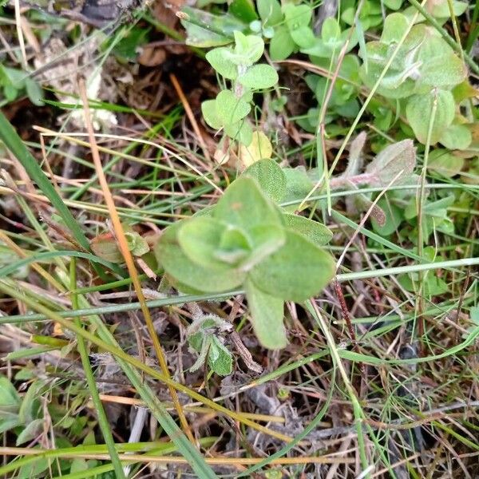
Measured side to side, is the clover-like leaf at (294, 270) larger than 40mm? Return a boolean. Answer: False
would the brown dead leaf at (152, 56) be more than 20mm across
Return a boolean. Answer: False
When you look at this picture and think about how far things are from the camera, which would you say is nearer, the clover-like leaf at (294, 270) or the wilted leaf at (255, 149)? Answer: The clover-like leaf.
Check the length of the thin dry stick at (129, 259). Answer: Around 117mm.
